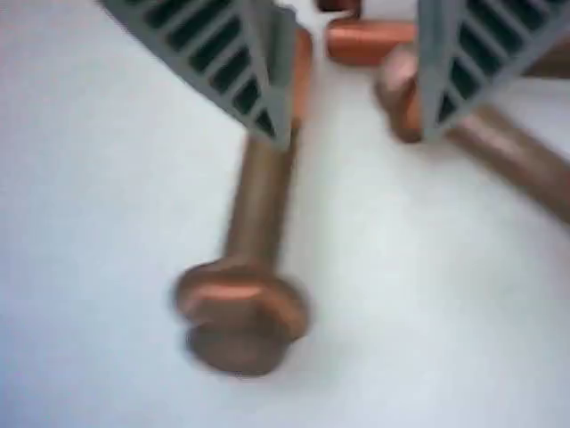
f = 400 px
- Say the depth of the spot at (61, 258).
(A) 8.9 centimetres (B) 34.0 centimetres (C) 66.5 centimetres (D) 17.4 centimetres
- (D) 17.4 centimetres
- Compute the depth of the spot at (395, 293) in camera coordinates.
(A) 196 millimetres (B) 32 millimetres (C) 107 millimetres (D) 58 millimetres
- (A) 196 millimetres
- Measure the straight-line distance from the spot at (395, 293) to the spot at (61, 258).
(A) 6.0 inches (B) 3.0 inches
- (A) 6.0 inches
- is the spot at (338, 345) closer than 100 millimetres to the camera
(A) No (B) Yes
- (A) No
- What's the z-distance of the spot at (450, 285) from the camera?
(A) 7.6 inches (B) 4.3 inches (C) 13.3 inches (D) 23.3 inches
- (A) 7.6 inches
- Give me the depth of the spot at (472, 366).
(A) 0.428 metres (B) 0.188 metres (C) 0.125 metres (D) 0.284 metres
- (B) 0.188 metres
